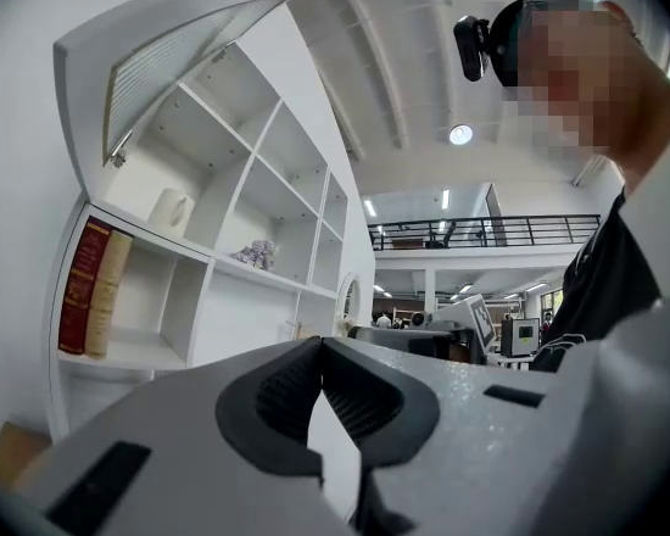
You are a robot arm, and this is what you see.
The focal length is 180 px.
> The spot at (349, 171) or the small cup seen at (169, 211), farther from camera?
spot at (349, 171)
> What depth would a depth sensor at the camera report for the spot at (359, 216) (cm)? Leave out the unit.
211
> The spot at (307, 273) or the spot at (257, 167), farther from camera?
spot at (307, 273)
> For this image, determine the depth of the spot at (414, 215). [cm] Leave out the unit.
594
> Checking: how far is the small cup seen at (169, 211) from the spot at (307, 273) (cm)? Leave out the unit.
51
> Give me the range from the camera to the spot at (227, 307). [cm] Leave out the unit.
63
> Need depth of the spot at (222, 278) from the camera. [cm] Leave out the unit.
61
